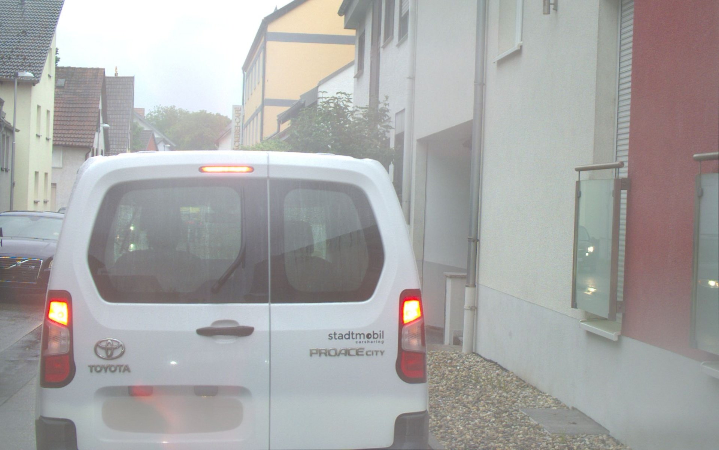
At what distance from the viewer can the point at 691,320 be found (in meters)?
7.40

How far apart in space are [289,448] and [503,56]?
8749 mm

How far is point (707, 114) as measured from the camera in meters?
7.24

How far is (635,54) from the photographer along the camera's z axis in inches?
364

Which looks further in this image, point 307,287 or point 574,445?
point 574,445

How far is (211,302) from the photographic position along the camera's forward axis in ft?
17.9

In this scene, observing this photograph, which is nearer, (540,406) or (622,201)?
(622,201)

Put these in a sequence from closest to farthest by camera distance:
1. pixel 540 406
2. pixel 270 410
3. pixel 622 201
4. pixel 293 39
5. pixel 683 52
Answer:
pixel 270 410, pixel 683 52, pixel 622 201, pixel 540 406, pixel 293 39

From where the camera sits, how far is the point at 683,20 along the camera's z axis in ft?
25.3

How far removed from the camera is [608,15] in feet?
30.9

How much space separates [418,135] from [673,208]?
12.3 meters

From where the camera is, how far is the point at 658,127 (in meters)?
8.10

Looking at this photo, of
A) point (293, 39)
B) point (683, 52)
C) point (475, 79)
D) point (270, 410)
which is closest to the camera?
point (270, 410)

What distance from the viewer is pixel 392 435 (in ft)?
18.1

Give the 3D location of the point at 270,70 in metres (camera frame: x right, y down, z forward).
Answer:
(-4.07, -6.99, 60.31)

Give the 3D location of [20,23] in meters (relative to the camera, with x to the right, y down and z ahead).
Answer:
(-14.91, -8.66, 56.78)

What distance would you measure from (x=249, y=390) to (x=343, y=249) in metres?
0.73

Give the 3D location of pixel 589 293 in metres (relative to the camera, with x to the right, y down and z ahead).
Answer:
(1.72, 0.53, 9.47)

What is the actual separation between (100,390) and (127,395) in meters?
0.11

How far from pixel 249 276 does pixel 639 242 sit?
382 centimetres

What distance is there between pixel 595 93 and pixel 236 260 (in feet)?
16.2

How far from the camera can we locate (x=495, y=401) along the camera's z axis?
10503 millimetres
